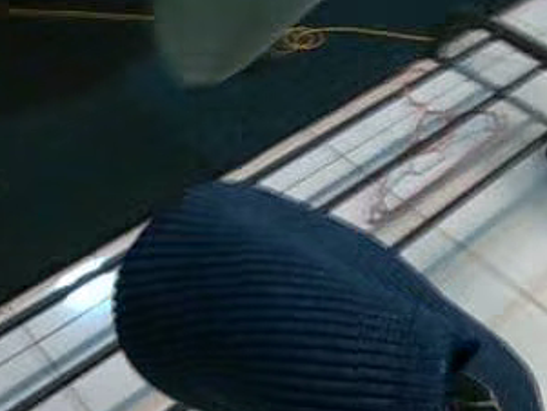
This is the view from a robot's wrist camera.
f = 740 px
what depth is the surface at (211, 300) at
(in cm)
8.1
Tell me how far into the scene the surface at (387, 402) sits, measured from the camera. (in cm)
6.7
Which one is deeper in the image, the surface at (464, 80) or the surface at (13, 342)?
surface at (464, 80)
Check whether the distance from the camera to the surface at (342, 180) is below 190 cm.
Yes.
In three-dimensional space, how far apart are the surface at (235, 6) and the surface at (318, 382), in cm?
39.3
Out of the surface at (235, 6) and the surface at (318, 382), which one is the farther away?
surface at (235, 6)
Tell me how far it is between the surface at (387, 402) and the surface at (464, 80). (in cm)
133.3
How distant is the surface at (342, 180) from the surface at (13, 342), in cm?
53.1
